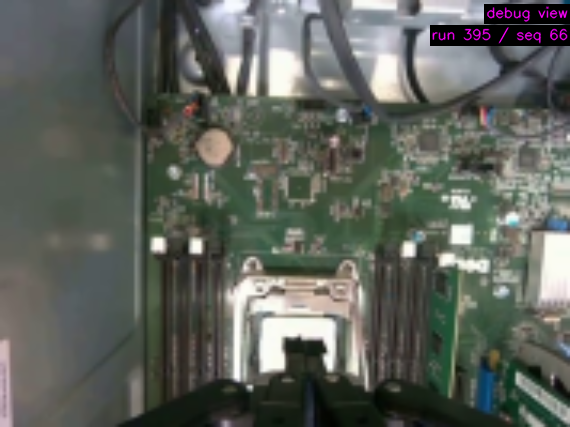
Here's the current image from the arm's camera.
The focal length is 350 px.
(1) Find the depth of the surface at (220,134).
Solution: Around 7.7 inches.
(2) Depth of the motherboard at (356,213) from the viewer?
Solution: Around 8.1 inches.
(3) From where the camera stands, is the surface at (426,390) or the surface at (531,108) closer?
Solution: The surface at (426,390).
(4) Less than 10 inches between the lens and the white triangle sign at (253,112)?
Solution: Yes.
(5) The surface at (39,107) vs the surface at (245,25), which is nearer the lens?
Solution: The surface at (39,107).
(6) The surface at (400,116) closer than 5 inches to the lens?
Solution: No.
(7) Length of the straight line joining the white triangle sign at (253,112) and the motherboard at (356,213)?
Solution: Around 3.3 inches.
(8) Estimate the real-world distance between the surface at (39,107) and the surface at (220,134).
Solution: Around 3.7 inches.
